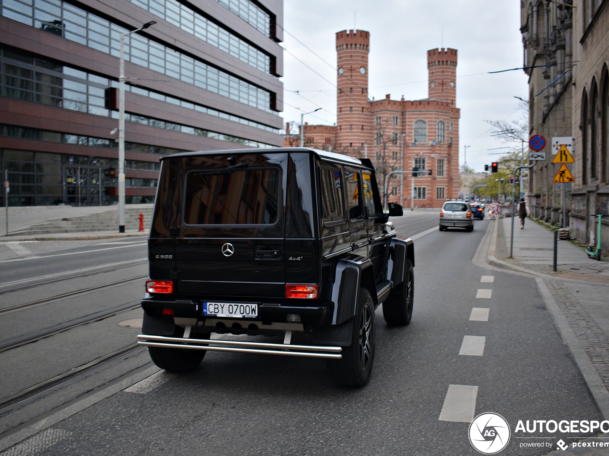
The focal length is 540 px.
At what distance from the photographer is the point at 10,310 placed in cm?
750

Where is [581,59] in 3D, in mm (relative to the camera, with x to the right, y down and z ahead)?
(9991, -6096, 19493)

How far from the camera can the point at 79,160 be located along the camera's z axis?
33390 mm

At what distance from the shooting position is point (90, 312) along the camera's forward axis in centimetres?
734

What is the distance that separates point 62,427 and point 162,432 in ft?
2.38

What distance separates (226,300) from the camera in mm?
4198

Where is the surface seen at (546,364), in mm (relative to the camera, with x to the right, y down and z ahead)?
(2270, 1276, 5053)

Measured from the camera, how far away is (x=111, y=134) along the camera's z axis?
2442cm

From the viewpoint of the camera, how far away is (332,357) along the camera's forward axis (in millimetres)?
3945

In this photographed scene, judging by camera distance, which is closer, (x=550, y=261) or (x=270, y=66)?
(x=550, y=261)

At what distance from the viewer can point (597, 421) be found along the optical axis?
3.68 m

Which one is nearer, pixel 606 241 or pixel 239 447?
pixel 239 447

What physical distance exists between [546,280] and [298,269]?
8.15 meters

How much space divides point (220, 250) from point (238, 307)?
0.46 m

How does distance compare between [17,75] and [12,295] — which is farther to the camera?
[17,75]

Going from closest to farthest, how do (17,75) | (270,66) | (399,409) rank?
(399,409) < (17,75) < (270,66)

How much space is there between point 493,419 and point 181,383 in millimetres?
2444

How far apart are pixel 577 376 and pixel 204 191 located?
3.55m

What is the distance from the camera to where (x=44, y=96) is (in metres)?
30.4

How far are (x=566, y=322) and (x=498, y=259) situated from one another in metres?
7.28

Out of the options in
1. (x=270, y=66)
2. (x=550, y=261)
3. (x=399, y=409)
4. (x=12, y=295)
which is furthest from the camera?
(x=270, y=66)

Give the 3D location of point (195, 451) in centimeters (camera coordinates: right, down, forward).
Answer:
(-66, 136, 323)

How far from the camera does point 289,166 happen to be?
4124mm
